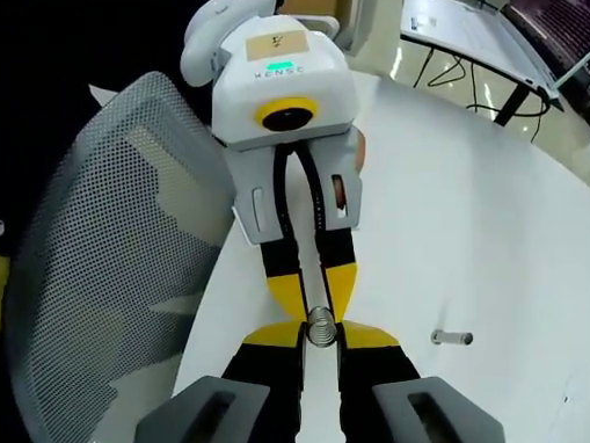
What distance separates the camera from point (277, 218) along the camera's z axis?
0.15 metres

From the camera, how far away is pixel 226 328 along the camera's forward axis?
0.22 m

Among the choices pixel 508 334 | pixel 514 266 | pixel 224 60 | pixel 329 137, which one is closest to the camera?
pixel 224 60

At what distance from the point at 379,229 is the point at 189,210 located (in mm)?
203

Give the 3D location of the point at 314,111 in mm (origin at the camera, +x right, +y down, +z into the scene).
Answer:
(8, -48, 99)

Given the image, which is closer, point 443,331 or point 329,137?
point 329,137

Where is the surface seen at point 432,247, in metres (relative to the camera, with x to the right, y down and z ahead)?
(0.154, 0.030, 0.243)

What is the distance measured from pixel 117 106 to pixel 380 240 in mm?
282

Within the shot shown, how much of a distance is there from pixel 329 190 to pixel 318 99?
0.07 m

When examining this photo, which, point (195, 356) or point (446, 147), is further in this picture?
point (446, 147)

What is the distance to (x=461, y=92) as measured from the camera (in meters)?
1.36

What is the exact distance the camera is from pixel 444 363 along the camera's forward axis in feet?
0.63

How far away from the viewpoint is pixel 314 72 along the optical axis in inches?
3.18

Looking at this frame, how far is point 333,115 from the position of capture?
0.355 ft

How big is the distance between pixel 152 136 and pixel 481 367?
16.20 inches

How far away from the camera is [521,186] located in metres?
0.27

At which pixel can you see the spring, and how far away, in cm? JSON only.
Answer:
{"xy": [320, 332], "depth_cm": 11.8}

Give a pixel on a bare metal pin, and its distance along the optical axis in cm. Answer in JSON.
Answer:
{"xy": [451, 336], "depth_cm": 17.2}

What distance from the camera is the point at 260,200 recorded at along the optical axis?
15.0 cm
